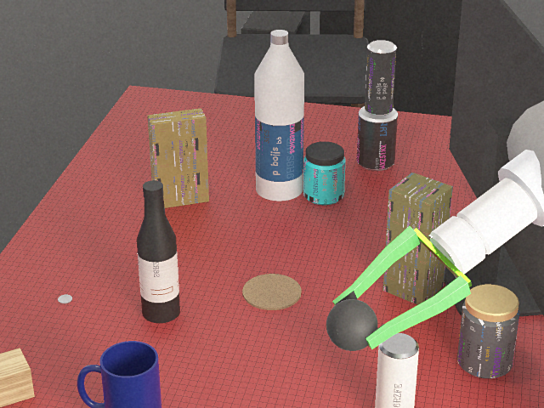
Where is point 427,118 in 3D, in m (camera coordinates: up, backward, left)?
(0.178, -2.352, -0.324)

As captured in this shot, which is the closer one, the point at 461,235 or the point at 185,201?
the point at 461,235

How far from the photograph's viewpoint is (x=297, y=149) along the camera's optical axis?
2031 mm

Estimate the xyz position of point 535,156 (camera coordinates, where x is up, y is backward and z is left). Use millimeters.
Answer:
(52, -1259, -293)

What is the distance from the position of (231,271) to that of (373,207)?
1.055 feet

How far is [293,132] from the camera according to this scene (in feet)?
6.583

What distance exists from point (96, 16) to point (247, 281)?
313.0 centimetres

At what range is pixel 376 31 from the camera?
11.915 ft

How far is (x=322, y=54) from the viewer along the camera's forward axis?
129.53 inches

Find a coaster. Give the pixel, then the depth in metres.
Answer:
(272, 291), 1.823 metres

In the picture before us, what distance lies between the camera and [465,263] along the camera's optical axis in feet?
4.081

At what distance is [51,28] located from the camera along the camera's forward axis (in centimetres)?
464.9

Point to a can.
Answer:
(380, 77)

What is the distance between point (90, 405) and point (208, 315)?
28.8 centimetres

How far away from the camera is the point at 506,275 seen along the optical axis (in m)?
1.849

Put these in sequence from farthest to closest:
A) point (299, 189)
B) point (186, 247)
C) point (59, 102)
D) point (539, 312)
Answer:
point (59, 102) → point (299, 189) → point (186, 247) → point (539, 312)

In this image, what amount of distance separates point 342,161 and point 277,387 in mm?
538

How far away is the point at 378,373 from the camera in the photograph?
1.519 m
